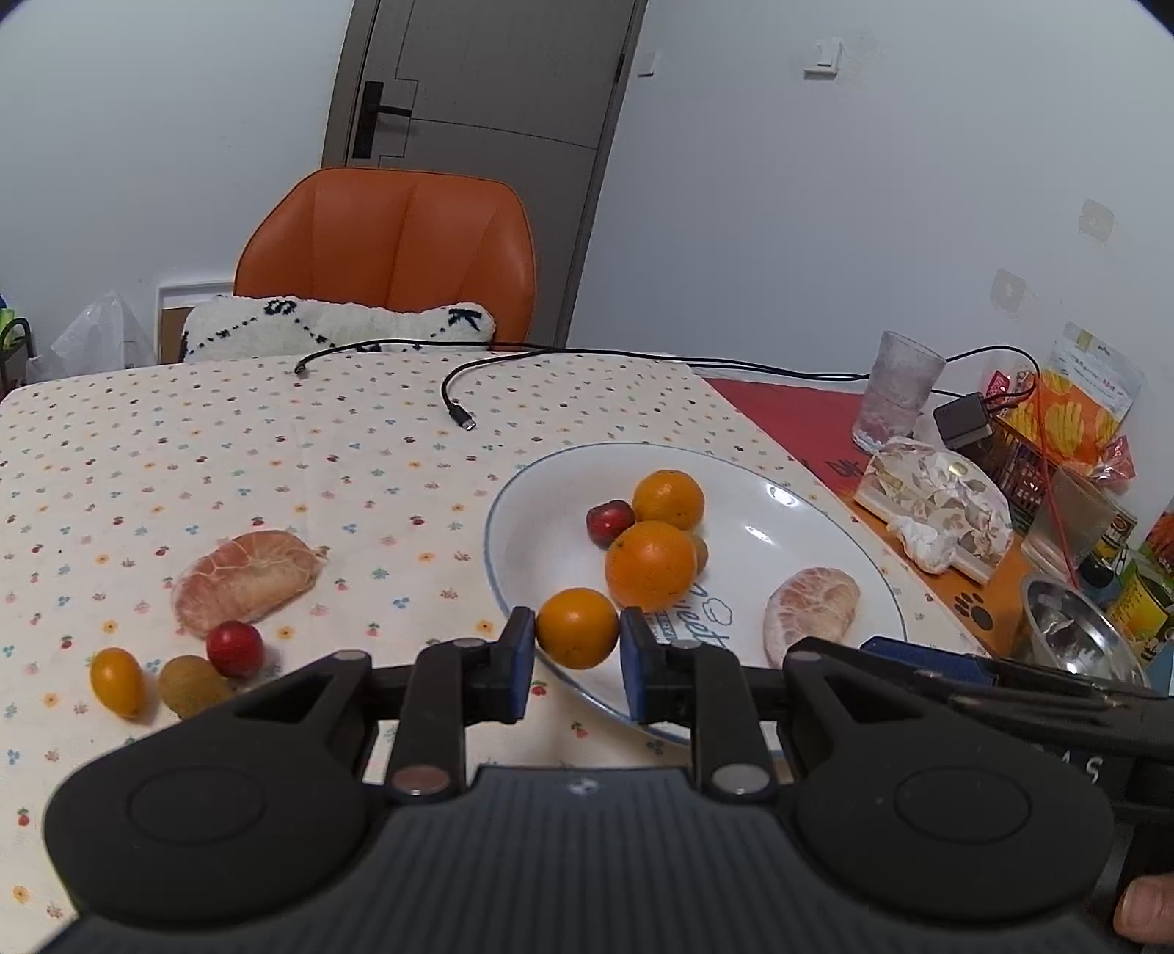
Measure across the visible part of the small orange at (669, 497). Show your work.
Actual span ≈ 3.9 cm
Edge pixels: (634, 490), (703, 505)
Span in pixels = sqrt((703 - 634)^2 + (505 - 490)^2) = 71 px
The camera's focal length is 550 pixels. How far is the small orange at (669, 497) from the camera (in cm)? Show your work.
Depth = focal length * actual span / span in pixels = 550 * 3.9 / 71 = 30.2 cm
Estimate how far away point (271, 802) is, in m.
0.050
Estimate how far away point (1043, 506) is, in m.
0.430
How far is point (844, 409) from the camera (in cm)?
64.1
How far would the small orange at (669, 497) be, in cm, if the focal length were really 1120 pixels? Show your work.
Depth = focal length * actual span / span in pixels = 1120 * 3.9 / 71 = 61.5 cm
